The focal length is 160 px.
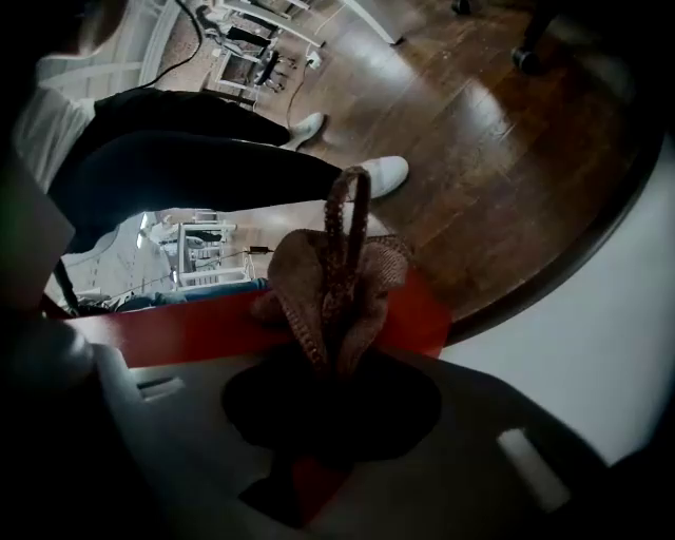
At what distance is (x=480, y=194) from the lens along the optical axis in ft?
0.805

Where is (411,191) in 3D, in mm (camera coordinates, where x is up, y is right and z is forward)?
(188, 179, 347)

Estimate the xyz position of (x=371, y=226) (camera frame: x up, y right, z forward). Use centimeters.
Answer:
(12.1, 9.6, 44.3)

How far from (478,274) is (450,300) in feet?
0.282

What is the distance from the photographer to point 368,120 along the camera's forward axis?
379 mm

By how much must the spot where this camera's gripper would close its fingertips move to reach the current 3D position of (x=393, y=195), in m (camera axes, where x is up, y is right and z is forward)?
(0.242, 0.151, 0.274)

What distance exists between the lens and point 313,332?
0.077 metres

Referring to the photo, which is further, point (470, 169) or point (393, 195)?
point (393, 195)

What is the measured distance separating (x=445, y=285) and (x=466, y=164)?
27.5cm

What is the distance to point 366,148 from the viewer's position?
407mm

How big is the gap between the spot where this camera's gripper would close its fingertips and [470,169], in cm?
41.0

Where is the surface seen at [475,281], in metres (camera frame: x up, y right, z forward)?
(-0.028, 0.298, 0.284)

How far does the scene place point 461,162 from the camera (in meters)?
0.253

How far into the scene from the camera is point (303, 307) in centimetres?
8.3

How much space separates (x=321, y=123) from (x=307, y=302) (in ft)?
2.429

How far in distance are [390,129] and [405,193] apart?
19.6 cm

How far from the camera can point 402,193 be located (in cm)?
36.4

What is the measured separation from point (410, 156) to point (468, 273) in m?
0.309

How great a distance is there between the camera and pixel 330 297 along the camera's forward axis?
8.8cm

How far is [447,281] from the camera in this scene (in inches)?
12.84

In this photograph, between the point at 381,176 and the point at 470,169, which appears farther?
the point at 381,176

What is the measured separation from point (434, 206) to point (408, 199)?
65 mm
